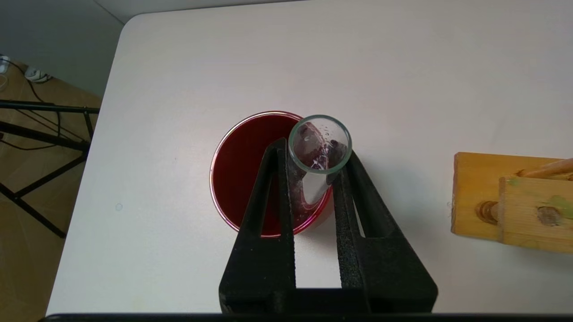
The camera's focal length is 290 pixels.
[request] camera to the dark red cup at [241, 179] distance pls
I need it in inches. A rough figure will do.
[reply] 9 in
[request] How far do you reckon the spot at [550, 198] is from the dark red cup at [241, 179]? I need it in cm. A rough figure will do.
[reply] 18 cm
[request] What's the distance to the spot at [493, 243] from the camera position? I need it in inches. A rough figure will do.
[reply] 9 in
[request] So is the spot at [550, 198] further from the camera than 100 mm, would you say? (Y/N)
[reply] Y
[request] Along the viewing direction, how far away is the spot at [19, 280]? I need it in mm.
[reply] 1344 mm
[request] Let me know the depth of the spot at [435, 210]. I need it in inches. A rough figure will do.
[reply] 9 in
